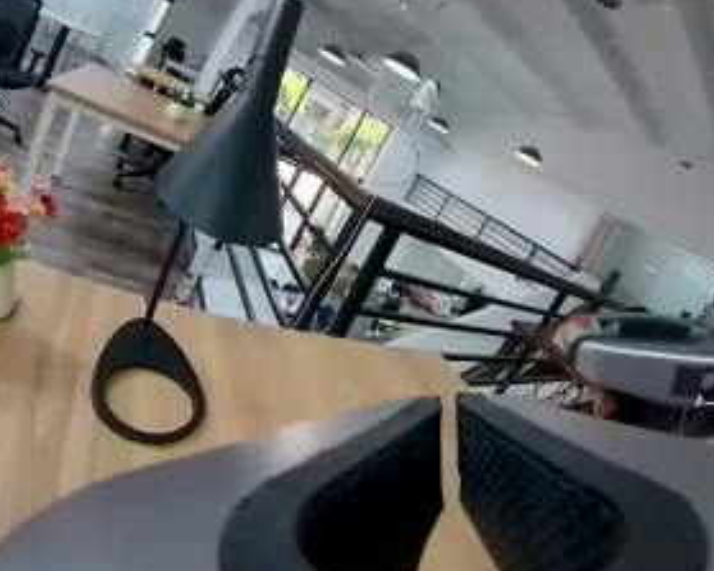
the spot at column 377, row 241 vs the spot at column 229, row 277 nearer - The spot at column 377, row 241
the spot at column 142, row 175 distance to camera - 2.77 metres
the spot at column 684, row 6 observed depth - 1.69 metres
